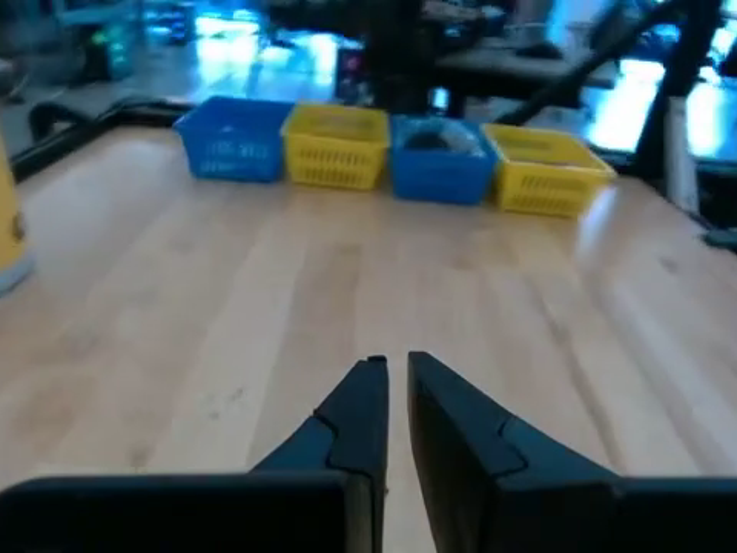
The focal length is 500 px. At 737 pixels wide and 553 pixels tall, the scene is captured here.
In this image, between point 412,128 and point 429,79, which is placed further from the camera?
point 429,79

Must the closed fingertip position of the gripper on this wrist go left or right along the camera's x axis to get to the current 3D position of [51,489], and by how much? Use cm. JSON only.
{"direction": "left", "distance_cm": 2.8}

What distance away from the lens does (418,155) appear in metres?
0.50

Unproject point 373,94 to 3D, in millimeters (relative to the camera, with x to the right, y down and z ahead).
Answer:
(6, -244, 670)

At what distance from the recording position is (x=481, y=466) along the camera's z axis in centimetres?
6.3

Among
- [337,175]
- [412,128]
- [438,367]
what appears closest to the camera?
[438,367]

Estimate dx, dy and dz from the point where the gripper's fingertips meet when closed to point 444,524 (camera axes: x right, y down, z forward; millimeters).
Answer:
(7, 20, -30)

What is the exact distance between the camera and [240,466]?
0.769 feet

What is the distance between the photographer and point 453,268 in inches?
16.68

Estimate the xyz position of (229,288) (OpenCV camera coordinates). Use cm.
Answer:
(-10.3, 0.9, 36.3)

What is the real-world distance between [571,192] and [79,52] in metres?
4.81

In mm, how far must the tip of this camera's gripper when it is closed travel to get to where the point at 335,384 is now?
187

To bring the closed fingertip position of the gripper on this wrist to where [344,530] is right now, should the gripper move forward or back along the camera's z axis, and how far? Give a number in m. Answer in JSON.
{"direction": "back", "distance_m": 0.073}

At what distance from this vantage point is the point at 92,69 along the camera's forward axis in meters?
4.20

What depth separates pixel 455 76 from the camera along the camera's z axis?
99.0cm

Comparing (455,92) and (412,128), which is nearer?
(412,128)

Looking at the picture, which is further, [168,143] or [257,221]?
[168,143]

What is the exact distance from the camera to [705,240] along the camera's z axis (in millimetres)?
526

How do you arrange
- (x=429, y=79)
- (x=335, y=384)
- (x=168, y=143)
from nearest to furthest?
(x=335, y=384) → (x=168, y=143) → (x=429, y=79)

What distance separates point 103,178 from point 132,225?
12.2 centimetres

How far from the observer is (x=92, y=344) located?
0.29 metres

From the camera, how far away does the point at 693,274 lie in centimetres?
46.1

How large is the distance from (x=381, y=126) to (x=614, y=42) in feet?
1.00

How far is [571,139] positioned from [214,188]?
414 millimetres

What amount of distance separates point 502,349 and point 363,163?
0.27 m

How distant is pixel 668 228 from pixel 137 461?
56.0 cm

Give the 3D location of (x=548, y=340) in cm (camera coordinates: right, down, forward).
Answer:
(12.5, 4.4, 35.0)
